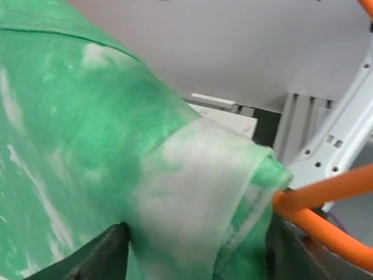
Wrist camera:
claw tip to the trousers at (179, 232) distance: 1.4cm
